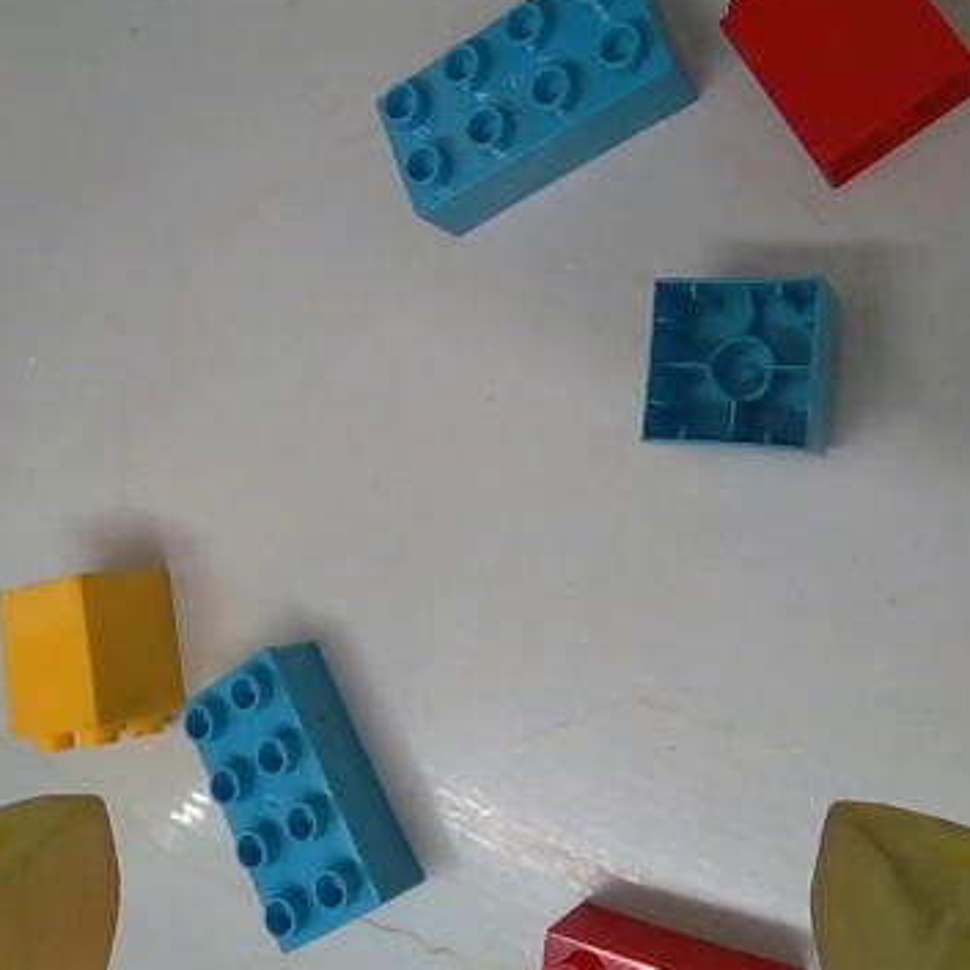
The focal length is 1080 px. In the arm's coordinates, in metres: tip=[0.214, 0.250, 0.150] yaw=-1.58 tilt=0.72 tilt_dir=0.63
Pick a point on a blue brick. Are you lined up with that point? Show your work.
Blue brick: at (575, 70)
Where the gripper would land if lowered straight down: (786, 692)
Gap right in the picture ~ -0.035 m
Gap up in the picture ~ 0.128 m
Picture right, in the arm's axes = (cos(yaw), sin(yaw)) = (cos(-1.58), sin(-1.58)) = (-0.009, -1.000)
Picture up, in the arm's axes = (-sin(yaw), cos(yaw)) = (1.000, -0.009)
Move = gap right * picture right + gap up * picture up = -0.035 * (-0.009, -1.000) + 0.128 * (1.000, -0.009) = (0.128, 0.034) m
Target = tip + move = (0.214, 0.250) + (0.128, 0.034) = (0.342, 0.284) m
Length of the move = sqrt(0.128**2 + 0.034**2) = 0.132 m
Lined up (within 0.02 m)? 0.132 >= 0.02, so no
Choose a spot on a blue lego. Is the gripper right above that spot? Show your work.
Blue lego: at (740, 344)
Where the gripper would land if lowered straight down: (786, 692)
Gap right in the picture ~ -0.004 m
Gap up in the picture ~ 0.068 m
Picture right, in the arm's axes = (cos(yaw), sin(yaw)) = (cos(-1.58), sin(-1.58)) = (-0.009, -1.000)
Picture up, in the arm's axes = (-sin(yaw), cos(yaw)) = (1.000, -0.009)
Move = gap right * picture right + gap up * picture up = -0.004 * (-0.009, -1.000) + 0.068 * (1.000, -0.009) = (0.068, 0.003) m
Target = tip + move = (0.214, 0.250) + (0.068, 0.003) = (0.282, 0.253) m
Length of the move = sqrt(0.068**2 + 0.003**2) = 0.068 m
Lined up (within 0.02 m)? 0.068 >= 0.02, so no
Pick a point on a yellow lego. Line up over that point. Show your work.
Yellow lego: at (92, 658)
Where the gripper would land if lowered straight down: (786, 692)
Gap right in the picture ~ -0.160 m
Gap up in the picture ~ 0.003 m
Picture right, in the arm's axes = (cos(yaw), sin(yaw)) = (cos(-1.58), sin(-1.58)) = (-0.009, -1.000)
Picture up, in the arm's axes = (-sin(yaw), cos(yaw)) = (1.000, -0.009)
Move = gap right * picture right + gap up * picture up = -0.160 * (-0.009, -1.000) + 0.003 * (1.000, -0.009) = (0.004, 0.160) m
Target = tip + move = (0.214, 0.250) + (0.004, 0.160) = (0.218, 0.410) m
Length of the move = sqrt(0.004**2 + 0.160**2) = 0.160 m
Lined up before the move (within 0.02 m)? 0.160 >= 0.02, so no
